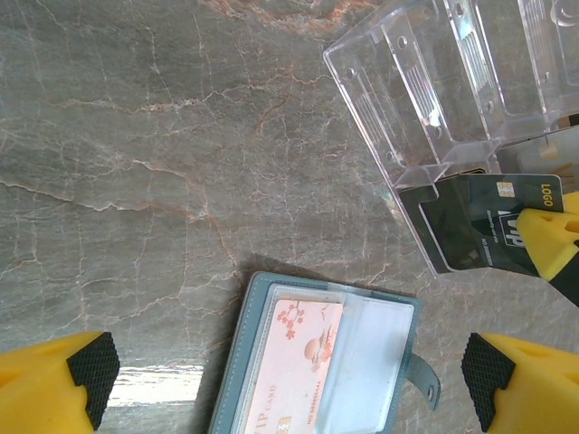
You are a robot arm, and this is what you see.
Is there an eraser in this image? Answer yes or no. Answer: No
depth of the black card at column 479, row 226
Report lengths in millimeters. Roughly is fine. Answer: About 233mm
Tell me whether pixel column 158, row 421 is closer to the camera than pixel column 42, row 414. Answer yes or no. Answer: No
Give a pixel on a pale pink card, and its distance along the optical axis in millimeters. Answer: column 295, row 357, 201mm
